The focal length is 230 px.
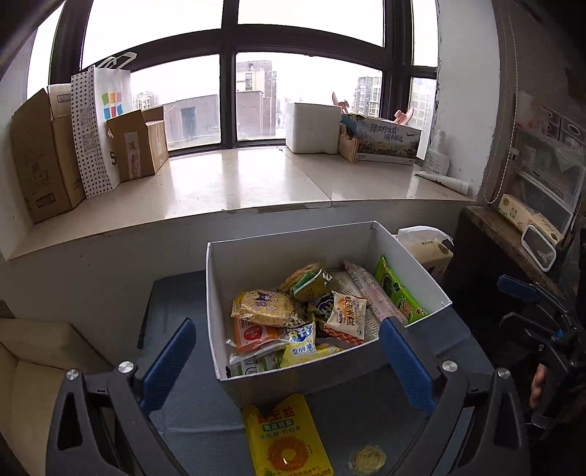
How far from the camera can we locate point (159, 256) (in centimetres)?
38.4

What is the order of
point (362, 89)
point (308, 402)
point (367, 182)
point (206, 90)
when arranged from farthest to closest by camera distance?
point (362, 89) > point (206, 90) > point (367, 182) > point (308, 402)

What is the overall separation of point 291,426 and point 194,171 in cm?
61.1

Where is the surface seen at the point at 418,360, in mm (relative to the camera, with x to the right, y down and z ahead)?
(50, 42, 70)

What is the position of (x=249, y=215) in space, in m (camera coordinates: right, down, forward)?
(-0.070, -0.068, 0.390)

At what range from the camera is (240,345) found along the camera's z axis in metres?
0.262

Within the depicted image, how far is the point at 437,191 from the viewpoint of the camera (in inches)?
21.24

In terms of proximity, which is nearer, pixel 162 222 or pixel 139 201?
pixel 162 222

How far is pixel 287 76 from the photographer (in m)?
0.691

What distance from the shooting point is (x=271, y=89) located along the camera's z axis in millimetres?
716

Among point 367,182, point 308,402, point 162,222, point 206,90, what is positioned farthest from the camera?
point 206,90

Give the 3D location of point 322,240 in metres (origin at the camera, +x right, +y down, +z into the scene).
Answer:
(0.056, -0.022, 0.368)

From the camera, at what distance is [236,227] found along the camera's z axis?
1.301 ft

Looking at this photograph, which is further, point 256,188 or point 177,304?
point 256,188

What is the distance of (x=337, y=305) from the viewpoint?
0.966 ft

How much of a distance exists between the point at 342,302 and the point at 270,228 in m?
0.197

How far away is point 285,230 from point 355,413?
1.098 feet

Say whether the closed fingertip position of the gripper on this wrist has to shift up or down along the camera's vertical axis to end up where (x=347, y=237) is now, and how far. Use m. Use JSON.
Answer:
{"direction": "up", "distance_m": 0.063}

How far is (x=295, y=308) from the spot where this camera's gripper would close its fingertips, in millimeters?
174

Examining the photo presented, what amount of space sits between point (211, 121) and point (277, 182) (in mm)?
520

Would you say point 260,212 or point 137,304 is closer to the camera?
point 260,212

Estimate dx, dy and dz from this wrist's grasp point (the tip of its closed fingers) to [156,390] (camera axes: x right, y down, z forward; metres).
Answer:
(-0.050, 0.017, -0.068)

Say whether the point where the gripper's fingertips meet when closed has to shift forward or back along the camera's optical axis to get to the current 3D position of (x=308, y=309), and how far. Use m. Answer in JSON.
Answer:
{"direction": "forward", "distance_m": 0.181}

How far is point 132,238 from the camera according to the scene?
1.130ft

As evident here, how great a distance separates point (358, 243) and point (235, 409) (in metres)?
0.334

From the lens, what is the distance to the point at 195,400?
23.7 centimetres

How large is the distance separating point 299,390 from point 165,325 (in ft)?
0.805
